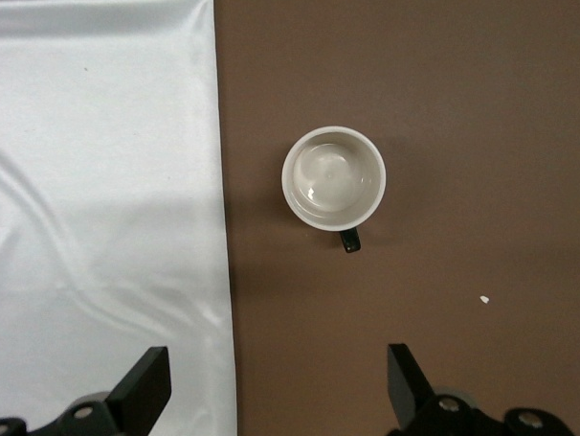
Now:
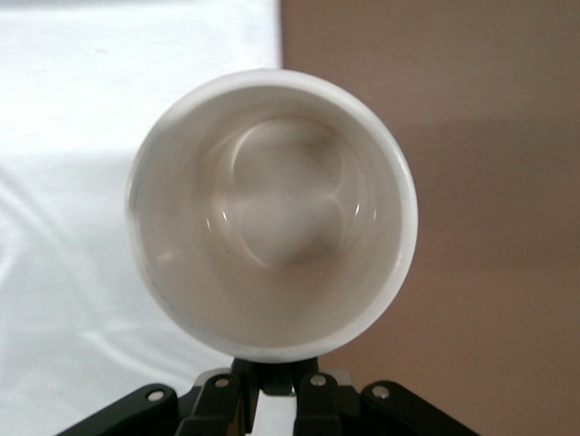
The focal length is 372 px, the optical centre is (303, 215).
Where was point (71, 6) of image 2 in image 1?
[64, 37]
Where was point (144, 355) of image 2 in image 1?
[111, 309]
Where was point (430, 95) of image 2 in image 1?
[327, 101]
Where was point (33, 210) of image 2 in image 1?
[26, 190]
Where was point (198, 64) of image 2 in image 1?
[158, 79]
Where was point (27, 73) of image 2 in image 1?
[28, 84]
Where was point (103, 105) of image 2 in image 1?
[86, 109]
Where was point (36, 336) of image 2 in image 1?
[23, 295]
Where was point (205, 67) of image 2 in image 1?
[162, 81]
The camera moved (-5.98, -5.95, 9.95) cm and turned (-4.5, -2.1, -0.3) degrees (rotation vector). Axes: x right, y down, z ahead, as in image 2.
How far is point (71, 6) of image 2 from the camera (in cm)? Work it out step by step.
Match in image 1: (64, 37)
Lens distortion: small
With the camera's turn undone = (64, 37) rotated by (4.5, 2.1, 0.3) degrees = (74, 3)
Disparity in x = 74 - 71 = 3 px, too small to triangulate
Estimated depth ≈ 29.0 cm
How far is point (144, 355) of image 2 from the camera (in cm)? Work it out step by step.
Match in image 1: (111, 309)
Lens distortion: small
With the camera's turn undone = (111, 309) rotated by (4.5, 2.1, 0.3) degrees = (130, 276)
Disparity in y = 276 - 355 = -79 px
Pixels from centre = 276 - 215 = 61 px
Depth = (focal length * move down - pixels from centre * move ahead) / disparity = (372 * (-5.95) - 61 * 9.95) / (-79) = (-2213.4 - 606.95) / (-79) = -2820.35 / (-79) = 35.7 cm
